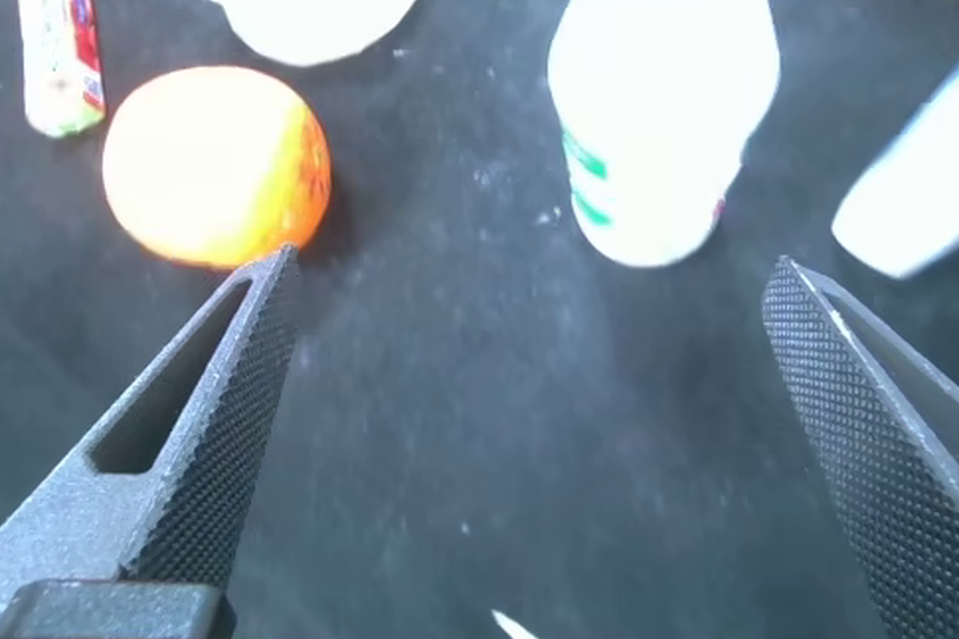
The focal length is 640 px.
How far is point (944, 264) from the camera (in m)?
0.212
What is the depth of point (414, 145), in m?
0.262
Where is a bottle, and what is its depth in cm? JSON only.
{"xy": [667, 44], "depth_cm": 11.9}
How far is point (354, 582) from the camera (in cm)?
22.7
